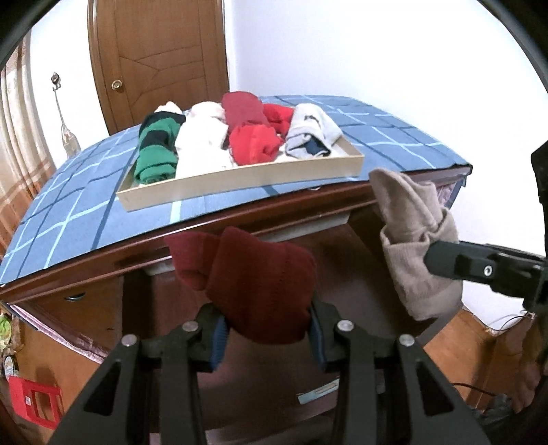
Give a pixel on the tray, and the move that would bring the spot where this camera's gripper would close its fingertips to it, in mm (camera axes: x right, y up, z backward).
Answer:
(240,180), offset (-31, 95, -95)

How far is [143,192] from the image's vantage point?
20.5 cm

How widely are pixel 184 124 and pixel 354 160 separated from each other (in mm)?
242

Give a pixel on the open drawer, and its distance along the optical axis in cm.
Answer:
[346, 274], 33.0 cm

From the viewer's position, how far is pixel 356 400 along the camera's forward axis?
0.042 metres

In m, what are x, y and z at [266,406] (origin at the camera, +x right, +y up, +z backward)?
(-0.002, -0.220, -0.201)

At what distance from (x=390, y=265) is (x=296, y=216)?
0.162 m

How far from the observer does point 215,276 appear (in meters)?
0.091

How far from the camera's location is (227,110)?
30.8 cm

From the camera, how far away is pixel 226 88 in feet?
4.125

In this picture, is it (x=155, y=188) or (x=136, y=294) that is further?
(x=136, y=294)

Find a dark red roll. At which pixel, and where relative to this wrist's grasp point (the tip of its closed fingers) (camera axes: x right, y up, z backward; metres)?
(257, 281), offset (-0.005, 0.014, 0.039)

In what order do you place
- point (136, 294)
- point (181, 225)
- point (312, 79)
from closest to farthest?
point (181, 225)
point (136, 294)
point (312, 79)

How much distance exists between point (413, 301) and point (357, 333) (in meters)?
0.061

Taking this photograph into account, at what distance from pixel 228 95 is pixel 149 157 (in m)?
0.209

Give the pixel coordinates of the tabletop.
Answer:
(69, 205)

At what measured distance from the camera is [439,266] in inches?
3.35

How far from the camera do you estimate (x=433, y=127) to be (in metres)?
0.477

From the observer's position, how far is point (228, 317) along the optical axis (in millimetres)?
91

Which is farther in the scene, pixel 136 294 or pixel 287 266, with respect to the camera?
pixel 136 294

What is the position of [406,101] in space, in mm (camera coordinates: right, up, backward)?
(493, 474, -514)
